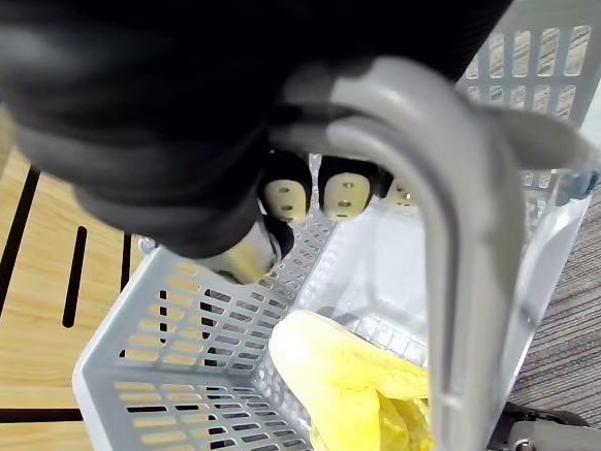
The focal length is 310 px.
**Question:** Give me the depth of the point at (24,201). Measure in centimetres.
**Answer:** I'd say 53.4 centimetres.

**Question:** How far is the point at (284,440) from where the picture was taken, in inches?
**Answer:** Around 12.3 inches.

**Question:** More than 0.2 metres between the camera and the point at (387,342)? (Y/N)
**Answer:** Y

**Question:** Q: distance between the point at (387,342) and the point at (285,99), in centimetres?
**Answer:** The distance is about 34.0 centimetres.

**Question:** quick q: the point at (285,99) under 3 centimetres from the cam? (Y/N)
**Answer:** N

